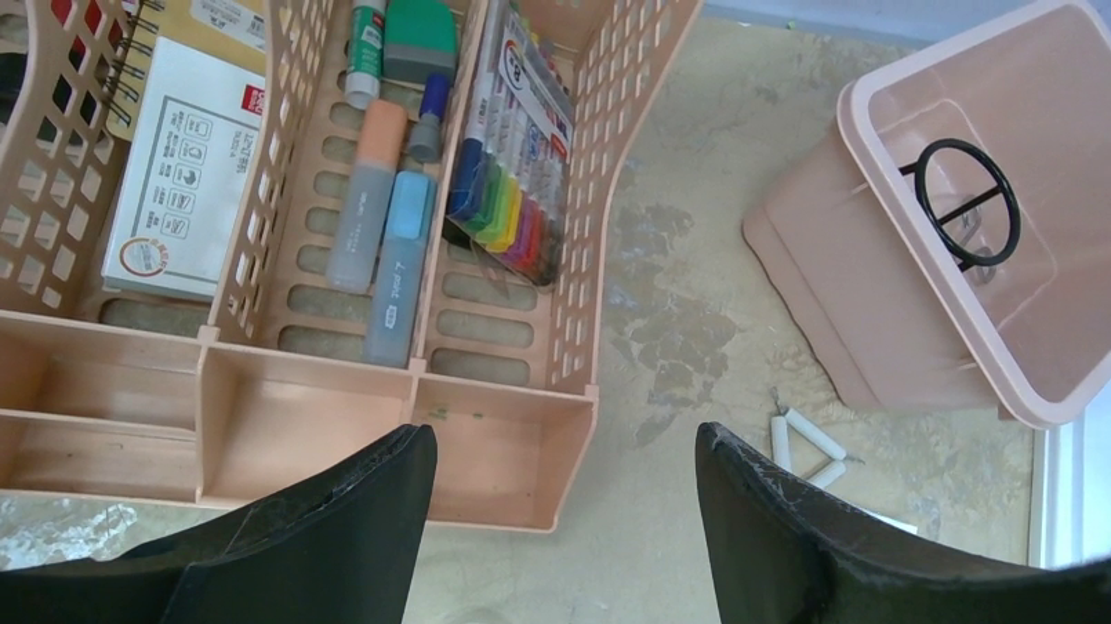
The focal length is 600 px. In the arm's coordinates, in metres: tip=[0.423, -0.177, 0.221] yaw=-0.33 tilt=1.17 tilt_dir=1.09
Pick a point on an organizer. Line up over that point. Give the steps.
Organizer: pixel (123, 387)
Spot straight below the gripper: (453, 488)
Offset right in the image ≈ -0.159 m
Offset up in the image ≈ 0.041 m
Image right, in the arm's axes = (cos(yaw), sin(yaw)) = (cos(-0.33), sin(-0.33)) = (0.946, -0.324)
Image up, in the arm's axes = (-sin(yaw), cos(yaw)) = (0.324, 0.946)
Move = offset right × image right + offset up × image up = -0.159 × (0.946, -0.324) + 0.041 × (0.324, 0.946) = (-0.137, 0.090) m
Goal = tip + move = (0.423, -0.177) + (-0.137, 0.090) = (0.286, -0.087) m
Length of the move = √((-0.137)² + 0.090²) = 0.164 m
Lined up to begin with (within 0.02 m)? 0.164 ≥ 0.02, so no
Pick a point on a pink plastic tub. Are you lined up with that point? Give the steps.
Pink plastic tub: pixel (936, 337)
Spot straight below the gripper: (453, 488)
Offset right in the image ≈ 0.246 m
Offset up in the image ≈ 0.081 m
Image right, in the arm's axes = (cos(yaw), sin(yaw)) = (cos(-0.33), sin(-0.33)) = (0.946, -0.324)
Image up, in the arm's axes = (-sin(yaw), cos(yaw)) = (0.324, 0.946)
Move = offset right × image right + offset up × image up = 0.246 × (0.946, -0.324) + 0.081 × (0.324, 0.946) = (0.259, -0.003) m
Goal = tip + move = (0.423, -0.177) + (0.259, -0.003) = (0.682, -0.180) m
Length of the move = √(0.259² + (-0.003)²) = 0.259 m
Lined up (within 0.02 m)? 0.259 ≥ 0.02, so no
